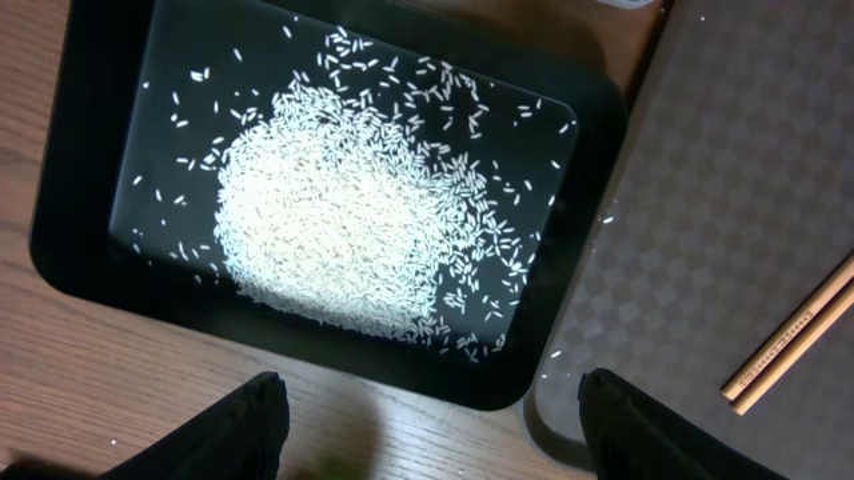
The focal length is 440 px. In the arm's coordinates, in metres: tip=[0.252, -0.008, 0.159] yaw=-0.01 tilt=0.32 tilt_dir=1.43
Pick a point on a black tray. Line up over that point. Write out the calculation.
Black tray: pixel (87, 264)
Where the gripper would land: (416, 258)
Error right in the picture: about -0.186 m
Error up in the picture: about -0.002 m
Picture right, in the arm's axes = (cos(yaw), sin(yaw)) = (cos(-0.01), sin(-0.01)) = (1.000, -0.010)
Picture up, in the arm's axes = (-sin(yaw), cos(yaw)) = (0.010, 1.000)
Move = error right * picture right + error up * picture up = -0.186 * (1.000, -0.010) + (-0.002) * (0.010, 1.000) = (-0.186, 0.000) m
Target = tip + move = (0.252, -0.008) + (-0.186, 0.000) = (0.066, -0.008) m
Length of the move = sqrt((-0.186)^2 + 0.000^2) = 0.186 m
Already lined up (within 0.02 m)? 0.186 >= 0.02, so no
